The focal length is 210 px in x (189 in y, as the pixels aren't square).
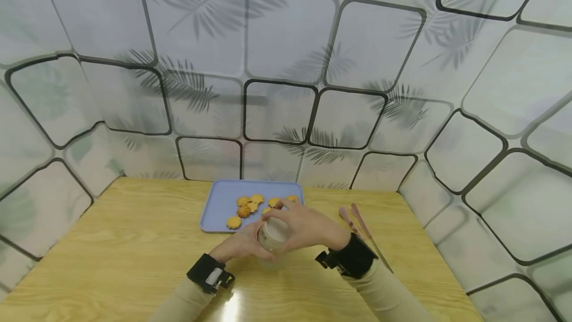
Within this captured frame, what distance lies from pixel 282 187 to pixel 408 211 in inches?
17.24

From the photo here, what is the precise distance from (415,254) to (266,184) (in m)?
0.49

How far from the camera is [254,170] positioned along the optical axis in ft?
2.35

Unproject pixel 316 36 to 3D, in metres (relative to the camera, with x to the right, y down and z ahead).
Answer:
(0.070, -0.307, 0.478)

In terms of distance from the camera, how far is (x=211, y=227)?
1.917 feet

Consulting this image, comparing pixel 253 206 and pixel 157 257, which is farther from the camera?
pixel 253 206

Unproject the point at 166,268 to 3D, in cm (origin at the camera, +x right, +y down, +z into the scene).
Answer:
(-26.6, 26.9, 48.0)

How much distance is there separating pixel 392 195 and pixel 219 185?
613 mm

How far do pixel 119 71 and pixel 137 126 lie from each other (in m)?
0.15

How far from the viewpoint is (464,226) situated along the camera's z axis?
0.55 metres

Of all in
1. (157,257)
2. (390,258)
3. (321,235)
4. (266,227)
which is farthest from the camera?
(390,258)

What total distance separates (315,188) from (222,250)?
1.342ft

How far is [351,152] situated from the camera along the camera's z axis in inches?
27.40

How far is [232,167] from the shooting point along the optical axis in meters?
0.70

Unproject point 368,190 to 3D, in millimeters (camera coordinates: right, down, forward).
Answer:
(306, 123, 792)

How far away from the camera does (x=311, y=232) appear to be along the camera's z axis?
368 mm

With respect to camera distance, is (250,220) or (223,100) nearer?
(223,100)

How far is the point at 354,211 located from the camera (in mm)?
671

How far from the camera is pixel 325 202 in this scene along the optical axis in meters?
0.71

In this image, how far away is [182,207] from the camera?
629mm

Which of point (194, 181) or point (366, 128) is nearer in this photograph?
point (366, 128)

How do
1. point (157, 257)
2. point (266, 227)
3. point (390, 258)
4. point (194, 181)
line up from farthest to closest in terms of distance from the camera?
point (194, 181), point (390, 258), point (157, 257), point (266, 227)

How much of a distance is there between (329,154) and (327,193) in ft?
0.53
